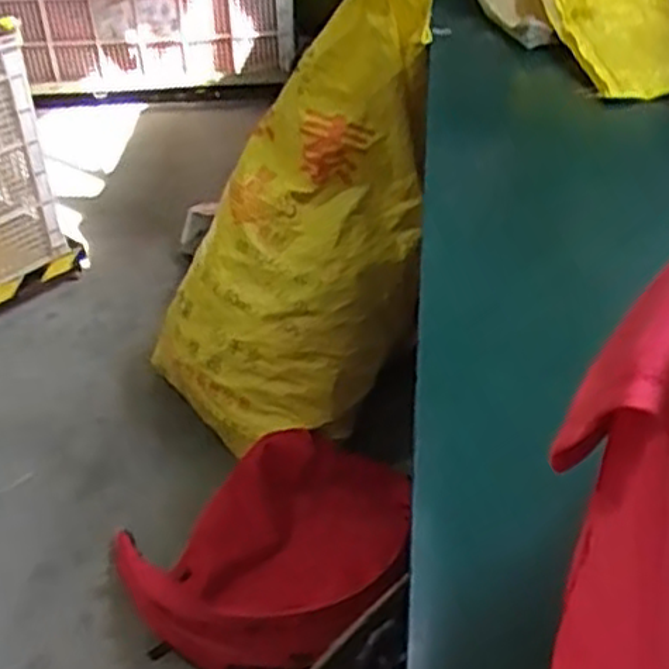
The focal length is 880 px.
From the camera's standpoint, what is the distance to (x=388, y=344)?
1.490 m

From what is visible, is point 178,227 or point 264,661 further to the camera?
point 178,227

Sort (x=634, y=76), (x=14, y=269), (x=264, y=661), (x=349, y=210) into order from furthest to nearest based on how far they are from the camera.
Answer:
(x=14, y=269) → (x=349, y=210) → (x=264, y=661) → (x=634, y=76)

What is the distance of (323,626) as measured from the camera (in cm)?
119.6

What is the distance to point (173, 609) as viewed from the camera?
1326 millimetres

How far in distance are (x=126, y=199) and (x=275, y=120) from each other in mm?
951

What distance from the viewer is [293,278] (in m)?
1.437

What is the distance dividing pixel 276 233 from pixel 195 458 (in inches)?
18.10

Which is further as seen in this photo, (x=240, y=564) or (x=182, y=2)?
(x=182, y=2)

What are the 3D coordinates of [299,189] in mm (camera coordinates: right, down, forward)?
(-57, -234, 1425)

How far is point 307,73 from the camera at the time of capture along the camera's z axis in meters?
1.364

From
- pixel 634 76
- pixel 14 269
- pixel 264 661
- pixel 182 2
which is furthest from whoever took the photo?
pixel 182 2

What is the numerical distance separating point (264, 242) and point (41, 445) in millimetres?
574

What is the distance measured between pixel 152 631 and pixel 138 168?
1330 mm

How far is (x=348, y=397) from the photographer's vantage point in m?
1.512

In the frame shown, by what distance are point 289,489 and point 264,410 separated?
0.140 m

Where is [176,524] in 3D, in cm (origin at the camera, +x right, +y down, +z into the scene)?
(-27.8, 33.5, 154.6)

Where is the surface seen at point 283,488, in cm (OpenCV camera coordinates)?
(-8.4, 25.6, 146.0)

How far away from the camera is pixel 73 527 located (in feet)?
5.064

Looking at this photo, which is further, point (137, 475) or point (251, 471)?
point (137, 475)

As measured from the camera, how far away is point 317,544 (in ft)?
4.694

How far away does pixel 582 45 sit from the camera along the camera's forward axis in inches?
44.51

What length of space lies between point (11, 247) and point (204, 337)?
765 mm
